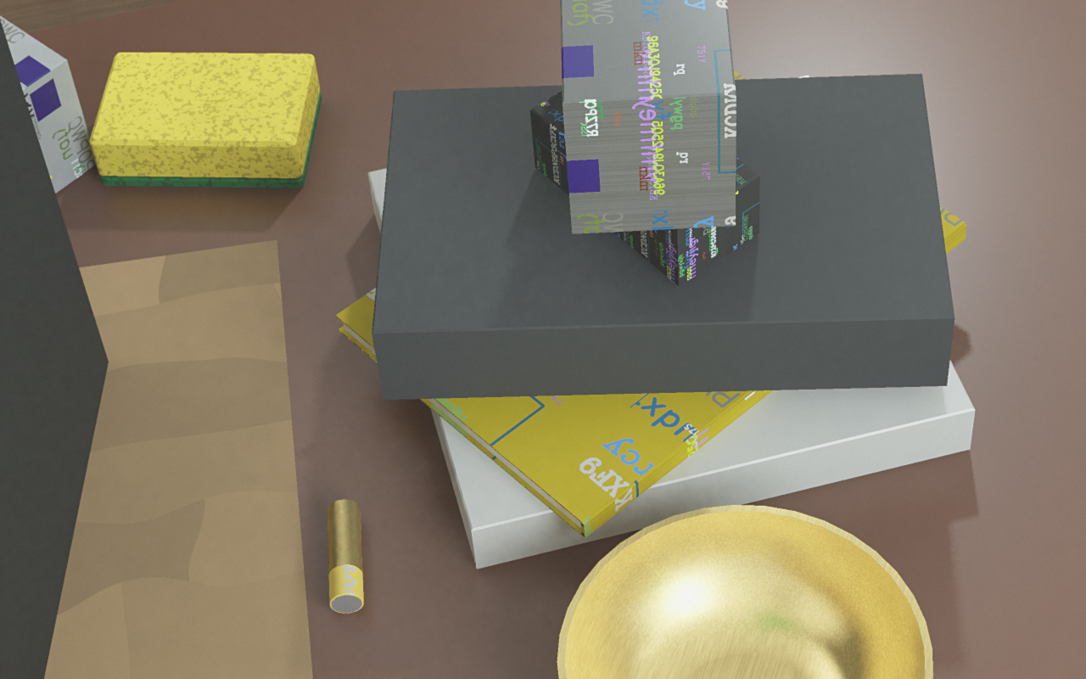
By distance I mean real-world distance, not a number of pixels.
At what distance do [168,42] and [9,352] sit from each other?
341 millimetres

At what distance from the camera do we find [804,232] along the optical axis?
0.970 metres

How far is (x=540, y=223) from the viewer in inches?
38.69

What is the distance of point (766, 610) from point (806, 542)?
0.112 feet

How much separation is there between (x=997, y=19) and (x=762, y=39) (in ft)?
0.400

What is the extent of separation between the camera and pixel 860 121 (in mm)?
1012

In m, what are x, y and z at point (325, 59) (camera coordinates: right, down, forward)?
(-0.114, -0.146, 1.187)

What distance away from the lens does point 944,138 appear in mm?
1121

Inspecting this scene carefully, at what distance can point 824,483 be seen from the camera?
0.985m

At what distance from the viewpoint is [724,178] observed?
35.56 inches

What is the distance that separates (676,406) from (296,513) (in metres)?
0.173

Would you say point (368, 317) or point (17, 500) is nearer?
point (17, 500)

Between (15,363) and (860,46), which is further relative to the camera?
(860,46)

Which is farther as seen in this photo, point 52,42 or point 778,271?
point 52,42

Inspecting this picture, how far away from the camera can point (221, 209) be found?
1.120 m

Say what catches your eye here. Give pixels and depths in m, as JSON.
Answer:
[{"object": "box", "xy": [612, 315], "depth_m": 0.946}, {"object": "sponge", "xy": [207, 120], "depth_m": 1.117}]

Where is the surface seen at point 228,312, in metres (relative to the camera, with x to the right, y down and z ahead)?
(-0.148, -0.013, 1.074)

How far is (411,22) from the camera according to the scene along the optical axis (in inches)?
47.34
